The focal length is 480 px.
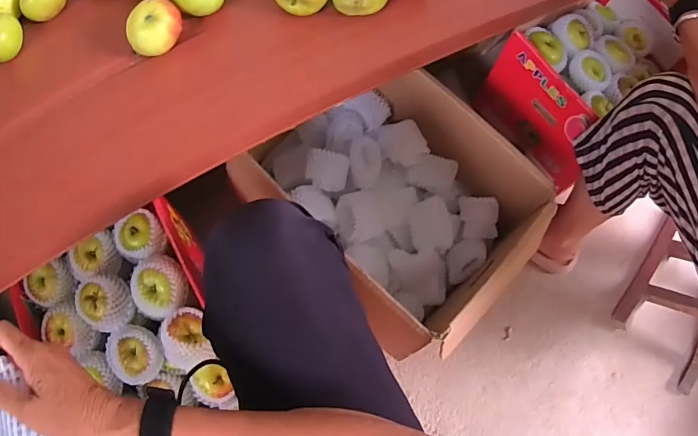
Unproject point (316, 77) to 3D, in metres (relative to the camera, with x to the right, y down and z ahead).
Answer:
(-0.035, -0.146, 0.487)

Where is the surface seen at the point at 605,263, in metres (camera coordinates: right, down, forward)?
(0.504, 0.096, 0.851)

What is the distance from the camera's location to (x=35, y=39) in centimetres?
47.4

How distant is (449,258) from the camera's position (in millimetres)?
781

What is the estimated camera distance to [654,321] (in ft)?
2.72

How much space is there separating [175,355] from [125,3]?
44.1 cm

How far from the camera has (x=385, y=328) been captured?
2.006 feet

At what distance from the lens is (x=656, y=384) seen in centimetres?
79.8

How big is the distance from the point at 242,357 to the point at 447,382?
1.705 ft

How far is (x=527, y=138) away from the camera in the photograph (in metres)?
0.89

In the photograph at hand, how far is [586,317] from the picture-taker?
0.82 meters

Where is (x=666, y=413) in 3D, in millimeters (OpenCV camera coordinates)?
(651, 425, 784)

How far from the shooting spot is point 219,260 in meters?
0.37

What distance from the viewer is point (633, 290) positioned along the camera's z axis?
0.83m
